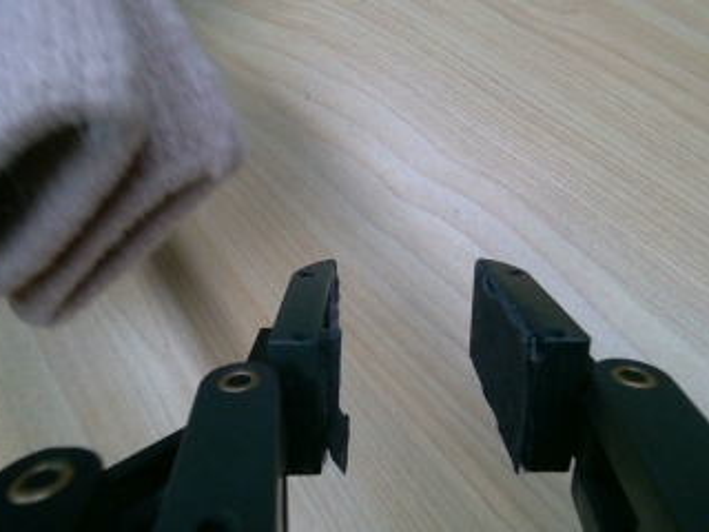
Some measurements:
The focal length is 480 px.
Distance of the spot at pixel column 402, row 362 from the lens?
It's 166 millimetres away.
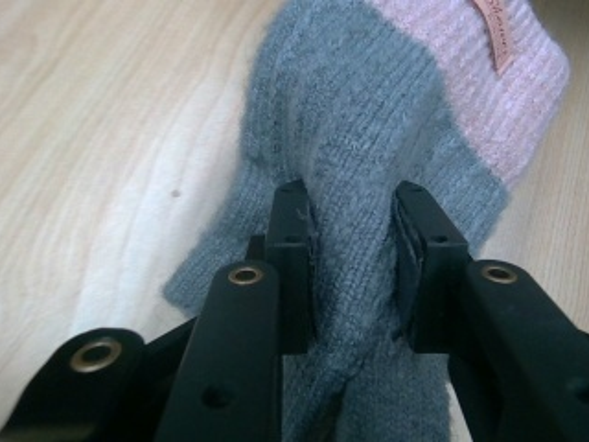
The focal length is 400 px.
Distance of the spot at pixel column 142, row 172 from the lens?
It's 207 millimetres away.
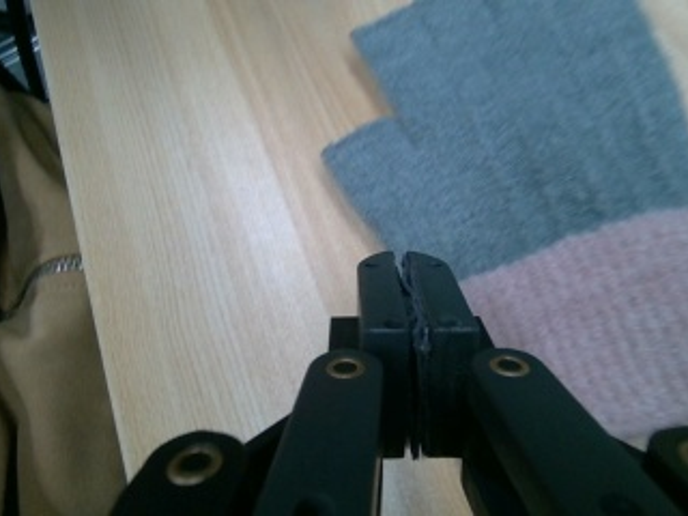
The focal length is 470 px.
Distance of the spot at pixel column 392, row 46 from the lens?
It's 165 millimetres away.
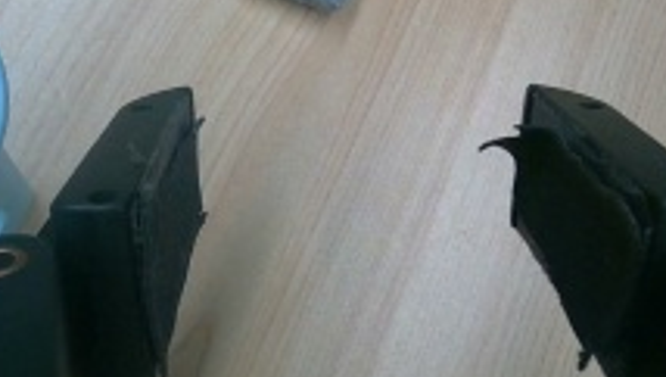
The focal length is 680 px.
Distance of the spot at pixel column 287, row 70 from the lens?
It's 184 millimetres away.
